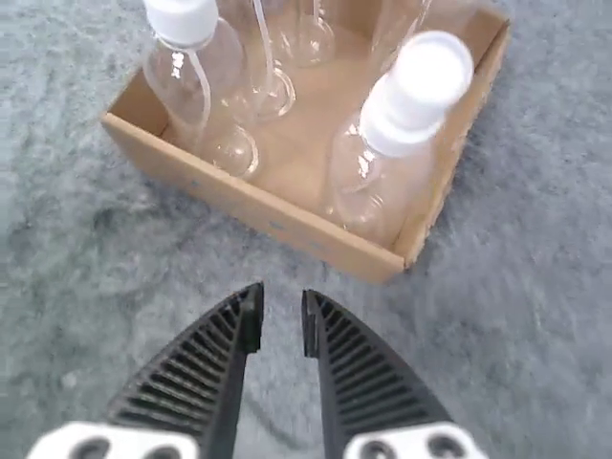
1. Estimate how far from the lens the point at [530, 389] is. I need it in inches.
8.6 in.
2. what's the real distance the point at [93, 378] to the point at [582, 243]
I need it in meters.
0.269 m.
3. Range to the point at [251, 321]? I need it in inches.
4.6 in.
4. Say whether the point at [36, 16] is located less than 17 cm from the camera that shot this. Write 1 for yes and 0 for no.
0
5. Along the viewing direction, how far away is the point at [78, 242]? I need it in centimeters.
23.9 cm.
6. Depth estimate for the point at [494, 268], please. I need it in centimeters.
23.6 cm.
